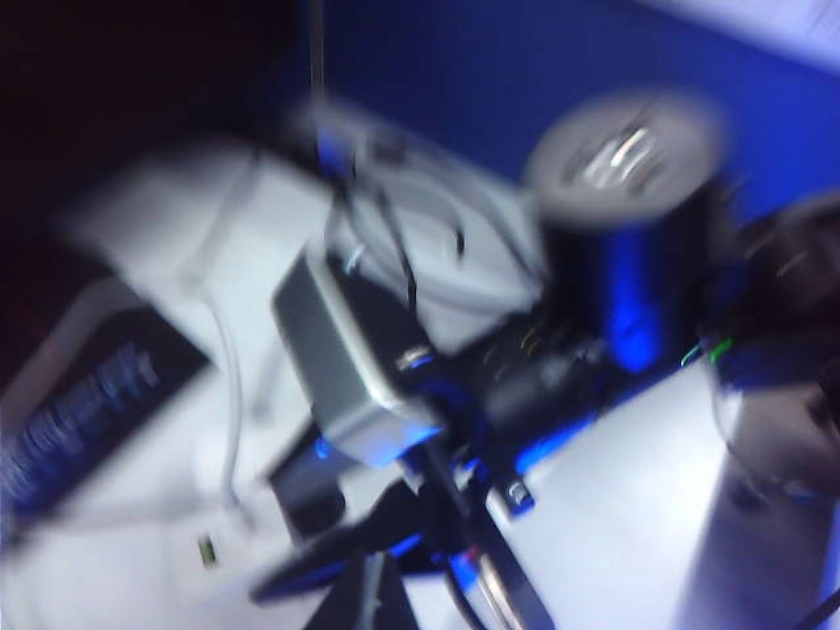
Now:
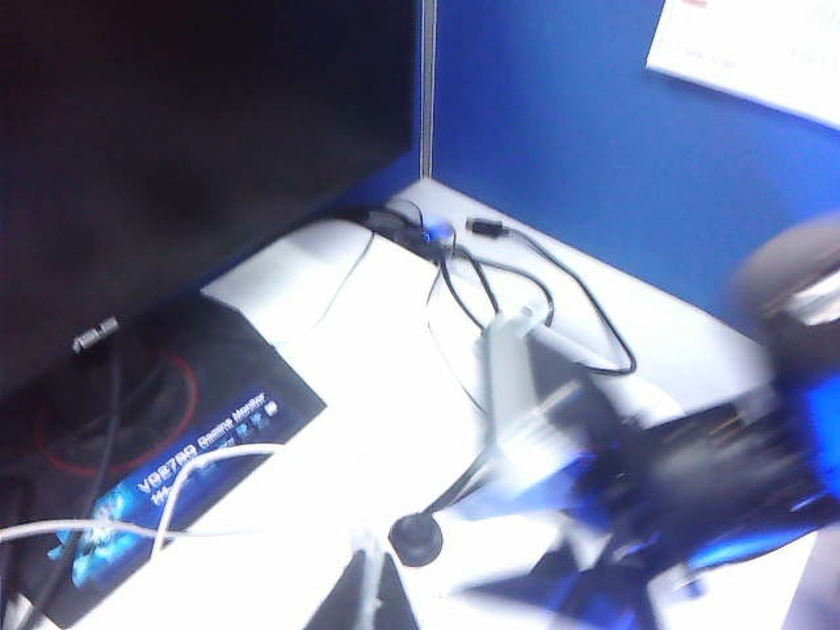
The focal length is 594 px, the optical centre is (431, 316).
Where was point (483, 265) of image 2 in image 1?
[386, 196]
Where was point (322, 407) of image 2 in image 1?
[208, 361]
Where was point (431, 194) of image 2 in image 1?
[325, 109]
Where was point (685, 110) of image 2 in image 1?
[601, 15]
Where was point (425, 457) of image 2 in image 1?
hidden
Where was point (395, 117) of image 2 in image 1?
[273, 10]
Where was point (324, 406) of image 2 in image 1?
[211, 360]
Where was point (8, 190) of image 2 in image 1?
out of view
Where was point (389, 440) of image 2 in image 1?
[289, 394]
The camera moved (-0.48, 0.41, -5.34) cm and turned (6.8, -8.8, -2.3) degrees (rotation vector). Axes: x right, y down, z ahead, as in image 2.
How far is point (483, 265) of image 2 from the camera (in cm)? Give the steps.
Match in image 1: (386, 196)
Lens distortion: small
Without the rotation = (386, 196) rotated by (-6.8, 8.8, 2.3) degrees = (481, 268)
Shift in y = 268 - 265 = 3 px, too small to triangulate
Depth: about 72.9 cm
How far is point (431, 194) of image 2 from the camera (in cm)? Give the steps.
Match in image 1: (325, 109)
Lens distortion: small
Without the rotation = (325, 109) rotated by (-6.8, 8.8, 2.3) degrees = (426, 186)
Shift in y = 186 - 194 = -8 px, too small to triangulate
Depth: about 83.1 cm
